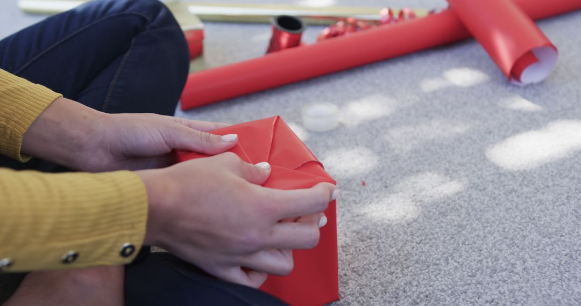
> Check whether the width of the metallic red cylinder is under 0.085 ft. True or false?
false
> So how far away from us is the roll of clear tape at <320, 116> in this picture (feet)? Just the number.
3.8
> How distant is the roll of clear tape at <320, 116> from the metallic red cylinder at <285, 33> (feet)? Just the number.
0.6
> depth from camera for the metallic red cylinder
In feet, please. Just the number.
4.2
